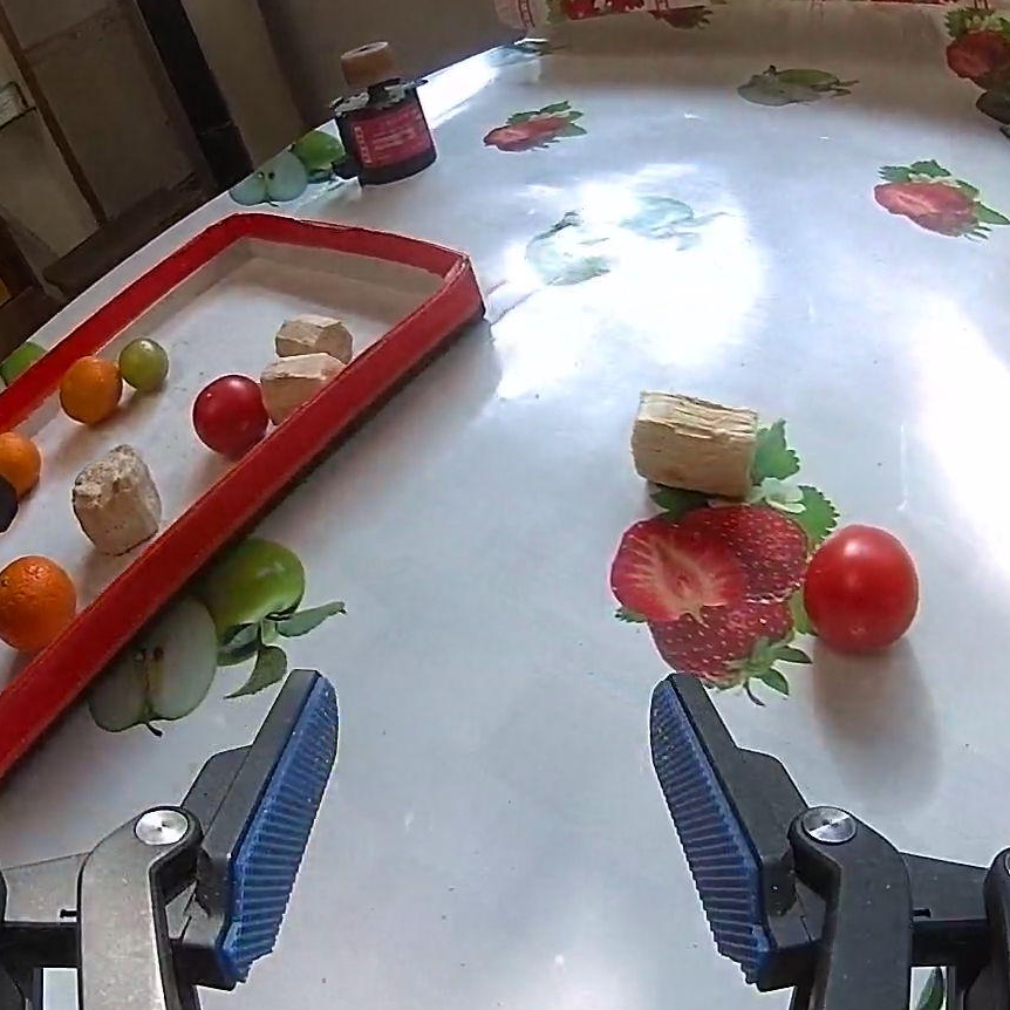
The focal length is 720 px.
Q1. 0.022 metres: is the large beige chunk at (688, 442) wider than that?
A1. Yes.

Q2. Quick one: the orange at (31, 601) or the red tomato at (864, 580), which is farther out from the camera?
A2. The orange.

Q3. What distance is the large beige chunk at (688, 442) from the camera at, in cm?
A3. 20.4 centimetres.

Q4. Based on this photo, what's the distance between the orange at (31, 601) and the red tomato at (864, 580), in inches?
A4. 10.4 inches.

